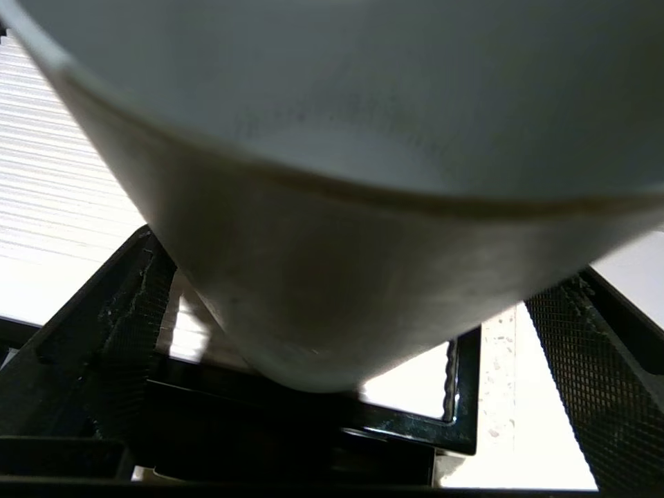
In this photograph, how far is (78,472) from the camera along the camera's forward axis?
0.206ft

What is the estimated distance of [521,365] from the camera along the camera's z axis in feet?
0.73

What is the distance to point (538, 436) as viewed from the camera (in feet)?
0.69

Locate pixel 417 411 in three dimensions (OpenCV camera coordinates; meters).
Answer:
(0.023, 0.044, 0.123)

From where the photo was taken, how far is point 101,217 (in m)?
0.14

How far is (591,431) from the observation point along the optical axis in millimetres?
93

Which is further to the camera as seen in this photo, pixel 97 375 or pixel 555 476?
pixel 555 476

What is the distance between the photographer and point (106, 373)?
84 mm

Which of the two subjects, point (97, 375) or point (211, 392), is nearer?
point (97, 375)

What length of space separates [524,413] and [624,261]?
116 millimetres

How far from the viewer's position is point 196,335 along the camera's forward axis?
0.13 metres

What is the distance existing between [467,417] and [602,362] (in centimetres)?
4.3

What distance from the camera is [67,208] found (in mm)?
146

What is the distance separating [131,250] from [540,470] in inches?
7.83

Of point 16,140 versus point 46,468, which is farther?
point 16,140

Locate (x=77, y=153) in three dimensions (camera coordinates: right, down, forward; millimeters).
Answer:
(-92, -35, 157)

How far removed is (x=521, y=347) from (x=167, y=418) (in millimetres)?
173
